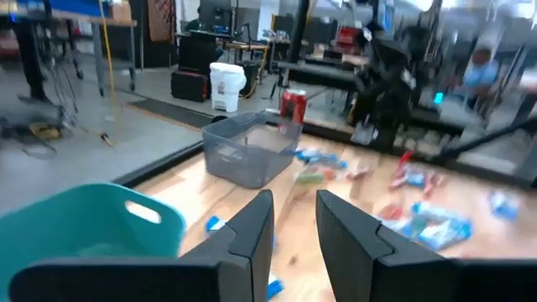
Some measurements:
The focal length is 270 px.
from the fingertips, is the candy at pixel (428, 221) under 1000 mm away
Return a boolean.
true

